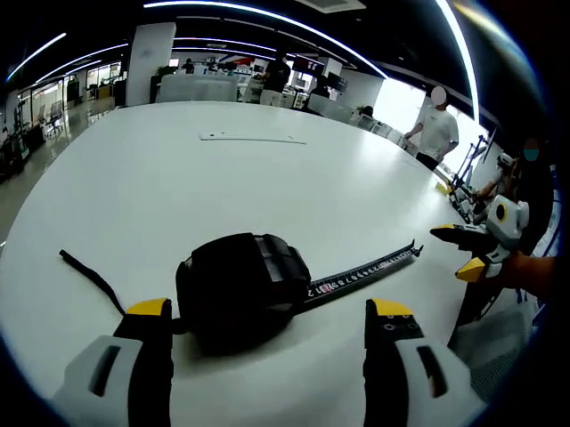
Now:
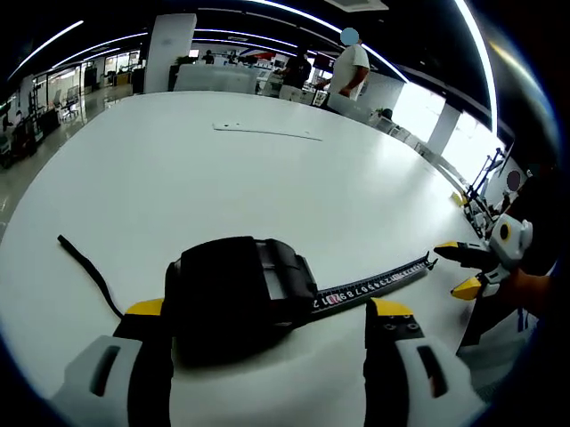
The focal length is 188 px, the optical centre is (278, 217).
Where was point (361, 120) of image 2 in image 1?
[342, 120]
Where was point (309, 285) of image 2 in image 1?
[302, 270]
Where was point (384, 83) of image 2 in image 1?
[363, 80]
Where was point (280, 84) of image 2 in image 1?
[260, 88]
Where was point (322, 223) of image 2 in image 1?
[310, 221]
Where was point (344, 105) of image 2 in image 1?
[324, 106]
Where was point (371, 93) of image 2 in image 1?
[351, 92]
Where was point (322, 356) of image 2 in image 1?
[322, 340]
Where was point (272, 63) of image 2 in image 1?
[252, 68]
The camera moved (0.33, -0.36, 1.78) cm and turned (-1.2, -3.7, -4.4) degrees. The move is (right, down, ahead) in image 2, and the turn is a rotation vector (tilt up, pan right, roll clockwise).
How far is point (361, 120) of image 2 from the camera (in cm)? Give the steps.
Match in image 1: (342, 120)
Lens distortion: too large to triangulate
Depth ≈ 181.3 cm
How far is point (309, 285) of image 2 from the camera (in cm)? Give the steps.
Match in image 1: (302, 270)
Lens distortion: small
With the camera's turn undone = (302, 270) rotated by (1.2, 3.7, 4.4) degrees = (310, 268)
Shift in y = 268 - 285 = -17 px
Pixels from centre = 268 - 217 = 51 px
Depth = (focal length · move down - pixels from centre · move ahead) / shift = (188 · (-0.36) - 51 · 1.78) / (-17) = (-67.68 - 90.78) / (-17) = -158.46 / (-17) = 9.3 cm
